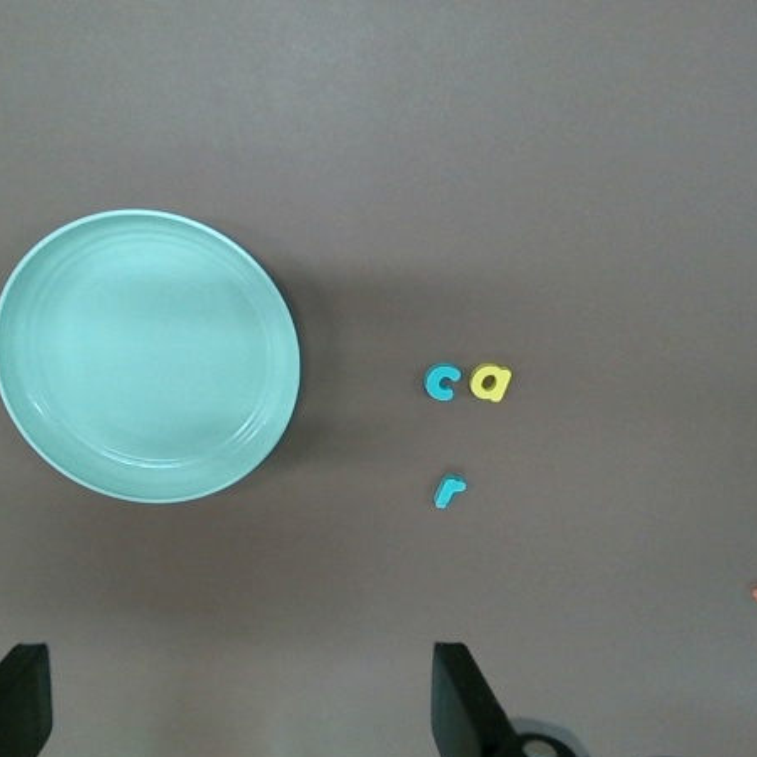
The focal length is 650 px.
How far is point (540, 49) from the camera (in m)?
0.38
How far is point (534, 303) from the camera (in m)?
0.43
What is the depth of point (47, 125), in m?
0.39
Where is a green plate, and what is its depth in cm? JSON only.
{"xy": [147, 340], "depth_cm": 43.5}
